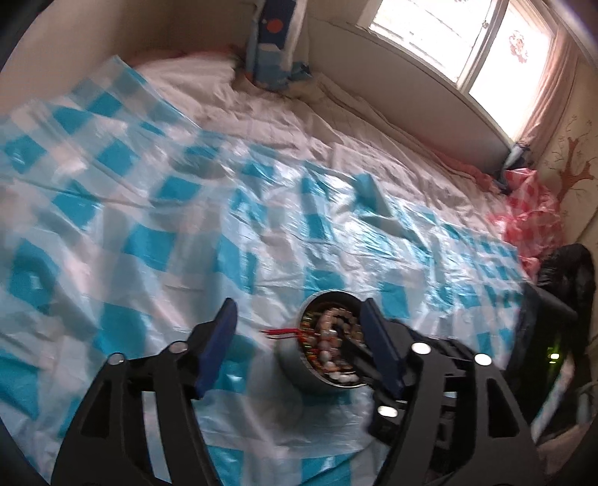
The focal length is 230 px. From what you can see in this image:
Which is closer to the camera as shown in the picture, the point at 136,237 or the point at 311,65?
the point at 136,237

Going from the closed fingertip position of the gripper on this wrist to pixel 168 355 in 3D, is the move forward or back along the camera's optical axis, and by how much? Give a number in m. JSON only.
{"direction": "back", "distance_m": 0.061}

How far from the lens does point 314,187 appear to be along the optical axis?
425mm

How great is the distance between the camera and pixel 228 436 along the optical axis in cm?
13.4

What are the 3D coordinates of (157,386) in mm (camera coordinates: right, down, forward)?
(-44, 45, 52)

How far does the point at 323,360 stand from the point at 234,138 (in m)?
0.42

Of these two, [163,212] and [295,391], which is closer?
[295,391]

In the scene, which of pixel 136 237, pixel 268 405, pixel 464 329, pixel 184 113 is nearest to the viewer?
pixel 268 405

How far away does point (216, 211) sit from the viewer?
0.27m

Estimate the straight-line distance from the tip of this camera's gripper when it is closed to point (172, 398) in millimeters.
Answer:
90

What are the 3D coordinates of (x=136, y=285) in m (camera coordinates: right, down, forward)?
(-0.151, 0.040, 0.177)

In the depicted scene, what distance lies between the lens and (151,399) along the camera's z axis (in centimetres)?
12.2

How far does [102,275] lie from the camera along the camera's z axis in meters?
0.17

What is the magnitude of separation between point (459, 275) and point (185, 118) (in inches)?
25.82

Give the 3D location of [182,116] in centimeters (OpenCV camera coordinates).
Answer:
(-23.3, -25.9, 37.7)

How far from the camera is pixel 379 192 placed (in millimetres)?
456

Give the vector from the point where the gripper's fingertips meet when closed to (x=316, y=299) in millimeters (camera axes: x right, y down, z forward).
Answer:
(18, 17, 78)

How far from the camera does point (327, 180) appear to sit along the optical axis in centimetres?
45.7

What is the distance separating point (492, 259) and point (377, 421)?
736 mm

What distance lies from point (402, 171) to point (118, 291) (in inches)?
27.84

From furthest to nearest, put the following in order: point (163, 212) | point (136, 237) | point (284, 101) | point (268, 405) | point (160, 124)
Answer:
point (284, 101) > point (160, 124) > point (163, 212) > point (136, 237) > point (268, 405)

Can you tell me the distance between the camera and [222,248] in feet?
0.77

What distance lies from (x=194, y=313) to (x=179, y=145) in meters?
0.30

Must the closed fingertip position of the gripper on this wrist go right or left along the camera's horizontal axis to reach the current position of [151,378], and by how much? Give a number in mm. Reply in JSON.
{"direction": "left", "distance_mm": 51}

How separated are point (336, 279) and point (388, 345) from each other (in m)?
0.21

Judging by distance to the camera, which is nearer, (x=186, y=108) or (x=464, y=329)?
(x=464, y=329)

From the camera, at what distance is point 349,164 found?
51.9cm
